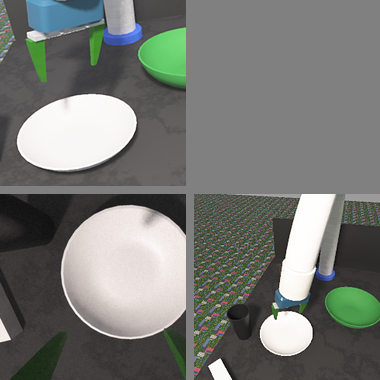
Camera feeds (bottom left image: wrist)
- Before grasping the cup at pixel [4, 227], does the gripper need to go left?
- Yes
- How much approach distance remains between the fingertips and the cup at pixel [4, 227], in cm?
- Roughly 4.2 centimeters
